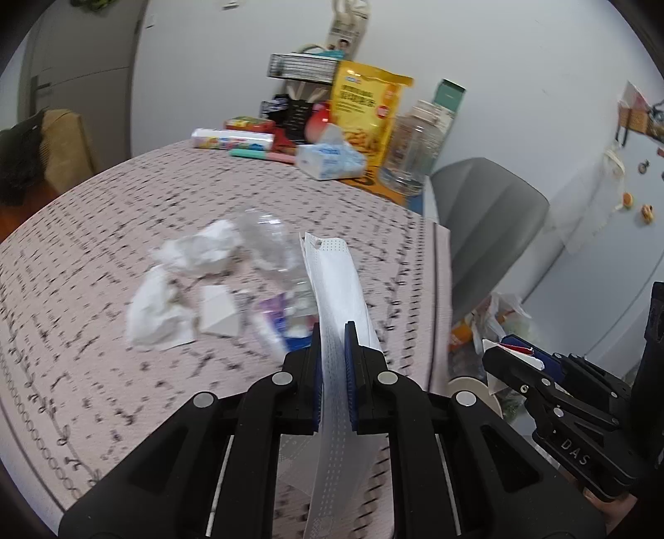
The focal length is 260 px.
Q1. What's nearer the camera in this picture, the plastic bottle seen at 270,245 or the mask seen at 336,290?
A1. the mask

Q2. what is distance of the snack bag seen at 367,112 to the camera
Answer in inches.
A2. 23.0 inches

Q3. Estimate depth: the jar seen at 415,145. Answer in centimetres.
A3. 50.5 centimetres

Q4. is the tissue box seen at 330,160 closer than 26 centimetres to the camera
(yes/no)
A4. no

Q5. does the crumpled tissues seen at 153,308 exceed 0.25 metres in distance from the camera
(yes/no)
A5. no

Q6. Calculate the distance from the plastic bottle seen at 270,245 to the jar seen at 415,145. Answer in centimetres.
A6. 45.1 centimetres

